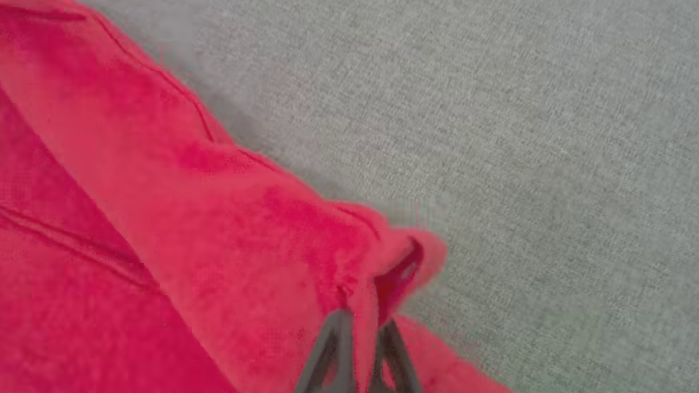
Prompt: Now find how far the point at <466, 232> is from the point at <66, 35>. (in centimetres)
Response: Best guess: 15.9 centimetres.

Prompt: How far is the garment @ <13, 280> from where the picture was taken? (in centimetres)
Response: The garment @ <13, 280> sits about 15.9 centimetres away.

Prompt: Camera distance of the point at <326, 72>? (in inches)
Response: Around 7.8 inches.

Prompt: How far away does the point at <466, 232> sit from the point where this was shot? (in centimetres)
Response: 17.3 centimetres or so.

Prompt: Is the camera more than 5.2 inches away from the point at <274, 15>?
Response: yes

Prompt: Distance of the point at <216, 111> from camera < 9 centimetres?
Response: no

